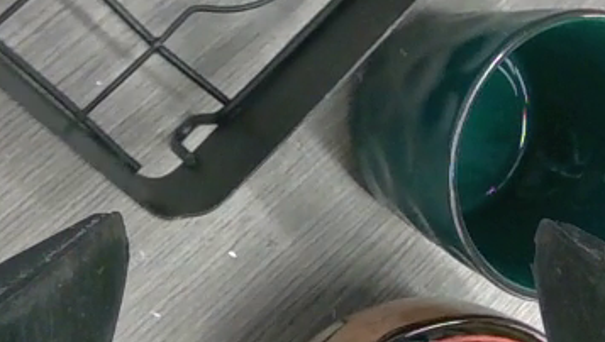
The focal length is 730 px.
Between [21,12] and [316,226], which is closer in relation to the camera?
[21,12]

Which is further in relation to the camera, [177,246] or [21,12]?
[177,246]

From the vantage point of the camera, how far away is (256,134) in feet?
0.70

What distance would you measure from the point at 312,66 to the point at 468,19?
59mm

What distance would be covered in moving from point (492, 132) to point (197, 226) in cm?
12.1

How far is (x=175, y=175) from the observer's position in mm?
228

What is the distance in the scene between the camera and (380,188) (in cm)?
26.2

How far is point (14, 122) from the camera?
242 mm

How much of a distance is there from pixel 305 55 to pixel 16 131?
98mm

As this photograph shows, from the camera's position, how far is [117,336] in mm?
269

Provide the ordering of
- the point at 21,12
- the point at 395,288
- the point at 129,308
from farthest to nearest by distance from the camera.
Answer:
the point at 395,288 > the point at 129,308 > the point at 21,12

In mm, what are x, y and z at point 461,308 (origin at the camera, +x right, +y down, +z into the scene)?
(53, 46, 242)

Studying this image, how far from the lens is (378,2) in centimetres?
22.0

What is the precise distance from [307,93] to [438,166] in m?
0.04

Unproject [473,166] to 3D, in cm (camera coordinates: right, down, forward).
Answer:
(6.9, -0.2, 29.1)

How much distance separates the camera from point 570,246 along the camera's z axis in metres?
0.12

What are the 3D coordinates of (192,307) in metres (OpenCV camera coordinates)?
(-0.040, 0.050, 0.275)

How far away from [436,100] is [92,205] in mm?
123

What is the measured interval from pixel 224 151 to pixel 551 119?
0.442ft

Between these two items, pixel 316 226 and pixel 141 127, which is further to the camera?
pixel 316 226

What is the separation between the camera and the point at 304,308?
29.0 cm

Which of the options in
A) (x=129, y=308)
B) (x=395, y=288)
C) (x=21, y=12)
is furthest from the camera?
(x=395, y=288)

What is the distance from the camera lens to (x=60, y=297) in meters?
0.12
